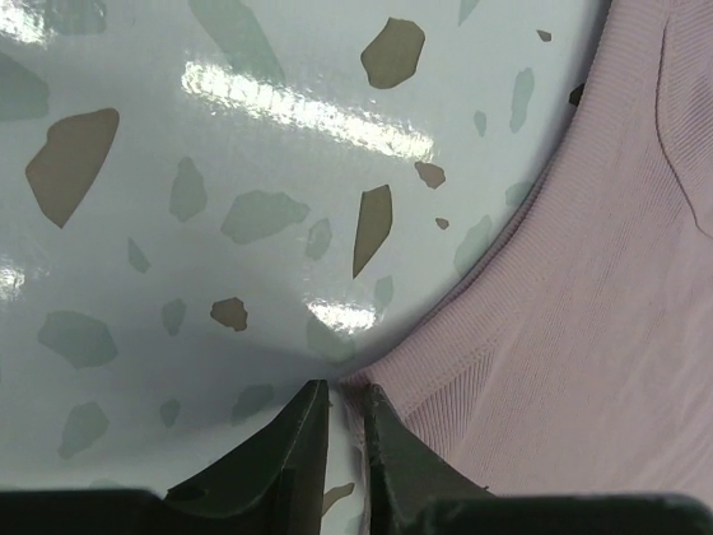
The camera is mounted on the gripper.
aligned with the pink fabric at (597,359) within 51 mm? Answer yes or no.
No.
I'd like the distance from the camera to the pink fabric at (597,359). Measure in mm. Reply in plain English.
Relative to the camera, the pink fabric at (597,359) sits at a depth of 207 mm.
